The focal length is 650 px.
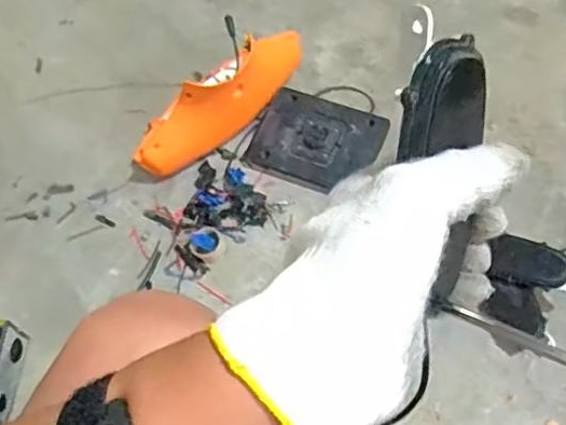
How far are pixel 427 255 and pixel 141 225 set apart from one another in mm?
696

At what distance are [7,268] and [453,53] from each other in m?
0.77

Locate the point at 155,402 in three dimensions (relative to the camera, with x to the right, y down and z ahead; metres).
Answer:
(-0.046, 0.069, 0.239)

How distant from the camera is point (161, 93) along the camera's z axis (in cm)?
101.9

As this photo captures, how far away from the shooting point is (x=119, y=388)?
0.828 ft

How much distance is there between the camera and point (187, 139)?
90.1cm

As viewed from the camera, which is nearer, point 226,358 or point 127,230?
point 226,358

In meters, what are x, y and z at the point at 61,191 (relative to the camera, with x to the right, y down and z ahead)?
(-0.313, -0.030, 0.939)

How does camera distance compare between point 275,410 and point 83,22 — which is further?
point 83,22

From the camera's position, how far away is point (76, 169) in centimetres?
94.6

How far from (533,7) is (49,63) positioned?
2.503 feet

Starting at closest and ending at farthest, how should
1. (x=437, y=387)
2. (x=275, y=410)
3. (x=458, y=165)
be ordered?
(x=275, y=410) → (x=458, y=165) → (x=437, y=387)

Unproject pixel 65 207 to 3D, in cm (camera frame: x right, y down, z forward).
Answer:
(-30.5, -0.7, 93.0)

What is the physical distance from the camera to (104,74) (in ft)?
3.36

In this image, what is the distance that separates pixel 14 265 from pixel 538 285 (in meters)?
0.67

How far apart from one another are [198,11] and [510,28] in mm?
488

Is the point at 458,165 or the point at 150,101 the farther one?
the point at 150,101

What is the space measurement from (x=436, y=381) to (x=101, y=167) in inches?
21.65

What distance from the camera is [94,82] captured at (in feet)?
3.35

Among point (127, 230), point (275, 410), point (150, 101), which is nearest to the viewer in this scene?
point (275, 410)

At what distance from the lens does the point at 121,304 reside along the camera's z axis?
1.139ft

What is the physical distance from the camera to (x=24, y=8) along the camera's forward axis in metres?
1.06

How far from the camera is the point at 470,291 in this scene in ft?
1.07
